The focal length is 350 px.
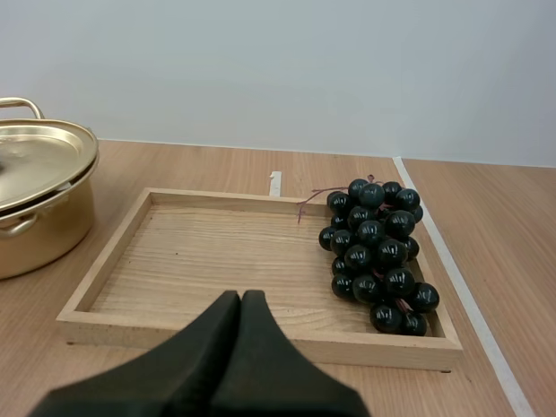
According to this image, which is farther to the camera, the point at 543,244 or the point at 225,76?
the point at 225,76

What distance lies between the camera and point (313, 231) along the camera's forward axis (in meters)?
0.331

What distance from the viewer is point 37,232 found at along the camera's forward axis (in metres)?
0.262

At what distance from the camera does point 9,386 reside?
0.211 m

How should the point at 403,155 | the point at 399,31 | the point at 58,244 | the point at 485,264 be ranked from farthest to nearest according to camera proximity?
the point at 403,155
the point at 399,31
the point at 485,264
the point at 58,244

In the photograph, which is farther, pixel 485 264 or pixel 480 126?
pixel 480 126

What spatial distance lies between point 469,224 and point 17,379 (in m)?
0.406

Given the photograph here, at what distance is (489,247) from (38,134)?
45.5 centimetres

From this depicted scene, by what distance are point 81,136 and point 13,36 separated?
0.674ft

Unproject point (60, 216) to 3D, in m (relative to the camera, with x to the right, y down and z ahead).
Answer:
(-0.172, 0.006, 0.274)

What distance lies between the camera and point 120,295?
0.260 meters

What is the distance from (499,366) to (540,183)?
31.8cm

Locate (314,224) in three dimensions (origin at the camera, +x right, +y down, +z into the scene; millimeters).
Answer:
(35, 16, 340)

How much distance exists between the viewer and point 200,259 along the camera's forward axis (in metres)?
0.294

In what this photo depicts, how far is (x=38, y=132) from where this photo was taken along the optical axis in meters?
0.338

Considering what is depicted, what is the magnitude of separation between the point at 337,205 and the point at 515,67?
0.302 m

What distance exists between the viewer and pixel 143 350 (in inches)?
9.23

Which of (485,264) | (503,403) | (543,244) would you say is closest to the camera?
(503,403)

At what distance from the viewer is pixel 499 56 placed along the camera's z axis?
401 mm

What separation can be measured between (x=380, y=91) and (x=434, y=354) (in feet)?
1.056

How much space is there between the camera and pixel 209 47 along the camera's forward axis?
16.12 inches

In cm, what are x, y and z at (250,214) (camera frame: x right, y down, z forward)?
(-2.7, 0.6, 34.7)

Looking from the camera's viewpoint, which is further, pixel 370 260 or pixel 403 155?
pixel 403 155
